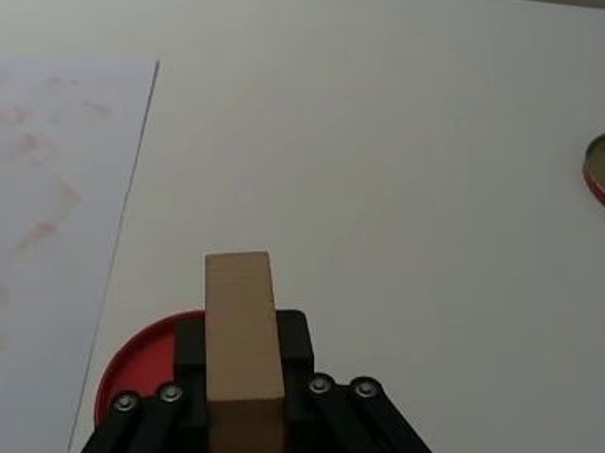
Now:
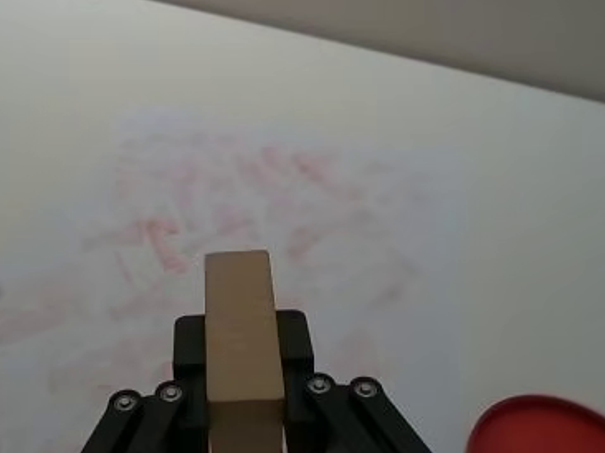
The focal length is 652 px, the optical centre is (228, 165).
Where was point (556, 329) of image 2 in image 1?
[231, 227]
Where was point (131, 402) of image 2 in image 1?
on the gripper
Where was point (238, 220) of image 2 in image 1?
out of view
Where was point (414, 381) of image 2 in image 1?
[58, 323]
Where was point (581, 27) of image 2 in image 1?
out of view
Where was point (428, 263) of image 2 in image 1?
[98, 181]
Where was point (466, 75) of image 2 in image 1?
out of view
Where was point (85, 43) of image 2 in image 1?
out of view
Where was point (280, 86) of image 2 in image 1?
out of view
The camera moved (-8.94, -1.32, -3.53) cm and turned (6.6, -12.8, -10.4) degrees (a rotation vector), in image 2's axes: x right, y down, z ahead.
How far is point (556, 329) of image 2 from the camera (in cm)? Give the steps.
Match in image 1: (231, 227)
Lens distortion: small
Corrected for the turn = (231, 227) rotated by (-6.6, 12.8, 10.4) degrees = (361, 319)
Disparity in x = 361 - 556 = -195 px
Pixels from centre = 361 - 228 = 133 px
Depth = (focal length * move right - pixels from centre * move ahead) / disparity = (652 * (-8.94) - 133 * (-3.53)) / (-195) = (-5828.88 - (-469.49)) / (-195) = -5359.39 / (-195) = 27.5 cm
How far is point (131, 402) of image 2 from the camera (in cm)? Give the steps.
Match in image 1: it moves with the camera, so can't triangulate
Depth by eye ~ 14.1 cm
